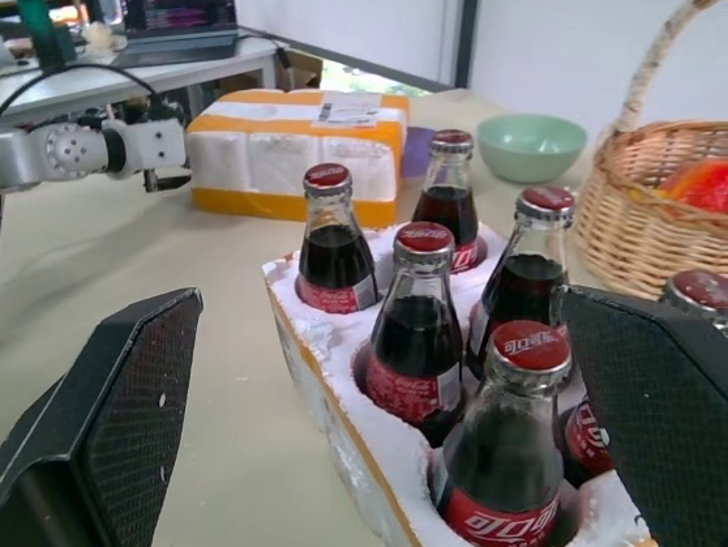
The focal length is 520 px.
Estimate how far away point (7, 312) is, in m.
0.506
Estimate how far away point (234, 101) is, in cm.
65.3
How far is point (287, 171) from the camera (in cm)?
57.0
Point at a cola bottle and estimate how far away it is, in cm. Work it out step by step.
Location: (412, 372)
Opposite edges: (372, 336), (459, 333)
Apparent span = sqrt((459 - 372)**2 + (336 - 333)**2) = 87 px
Actual span ~ 4.4 cm
Depth = focal length * actual span / apparent span = 520 * 4.4 / 87 = 26.3 cm
